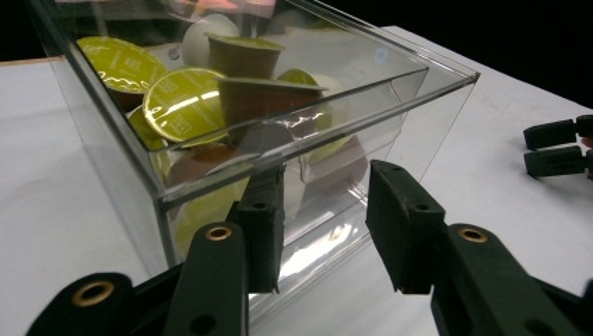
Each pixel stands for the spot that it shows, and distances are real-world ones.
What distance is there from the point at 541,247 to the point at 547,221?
34mm

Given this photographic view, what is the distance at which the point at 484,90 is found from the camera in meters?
0.433

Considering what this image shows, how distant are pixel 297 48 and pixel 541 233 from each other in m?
0.236

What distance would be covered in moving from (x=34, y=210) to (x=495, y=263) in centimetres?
23.2

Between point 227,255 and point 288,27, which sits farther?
point 288,27

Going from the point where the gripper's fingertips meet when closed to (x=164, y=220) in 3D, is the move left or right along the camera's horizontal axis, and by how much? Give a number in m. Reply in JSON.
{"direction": "left", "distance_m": 0.038}

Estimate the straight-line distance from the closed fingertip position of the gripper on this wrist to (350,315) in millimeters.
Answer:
91

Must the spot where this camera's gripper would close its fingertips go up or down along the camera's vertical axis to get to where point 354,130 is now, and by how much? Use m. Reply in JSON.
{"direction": "up", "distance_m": 0.019}

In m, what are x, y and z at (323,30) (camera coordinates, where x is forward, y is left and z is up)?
(0.204, -0.018, 0.093)

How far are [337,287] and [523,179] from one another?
227mm

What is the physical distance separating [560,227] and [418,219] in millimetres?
249

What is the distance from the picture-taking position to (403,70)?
6.56 inches

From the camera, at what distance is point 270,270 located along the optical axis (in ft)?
0.242

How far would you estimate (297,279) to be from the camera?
0.173m

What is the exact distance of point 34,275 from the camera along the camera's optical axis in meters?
0.155

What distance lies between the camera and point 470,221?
232 mm

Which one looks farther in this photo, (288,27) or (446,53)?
(446,53)

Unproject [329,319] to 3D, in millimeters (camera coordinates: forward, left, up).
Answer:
(161, -17, -81)

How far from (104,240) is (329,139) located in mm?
156

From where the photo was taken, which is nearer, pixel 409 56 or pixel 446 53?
pixel 409 56

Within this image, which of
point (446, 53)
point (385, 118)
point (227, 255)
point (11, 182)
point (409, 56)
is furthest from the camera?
point (446, 53)

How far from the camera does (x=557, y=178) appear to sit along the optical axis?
29.3cm

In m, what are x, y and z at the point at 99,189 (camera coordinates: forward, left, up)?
(0.200, 0.131, -0.014)

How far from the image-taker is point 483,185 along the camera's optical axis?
267 mm

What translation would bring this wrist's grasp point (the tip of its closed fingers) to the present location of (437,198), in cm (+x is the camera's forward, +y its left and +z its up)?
(13.2, -10.4, -1.7)

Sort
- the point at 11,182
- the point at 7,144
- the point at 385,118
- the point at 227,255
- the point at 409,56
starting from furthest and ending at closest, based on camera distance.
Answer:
1. the point at 7,144
2. the point at 11,182
3. the point at 409,56
4. the point at 385,118
5. the point at 227,255

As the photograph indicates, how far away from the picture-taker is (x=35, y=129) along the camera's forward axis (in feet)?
0.763
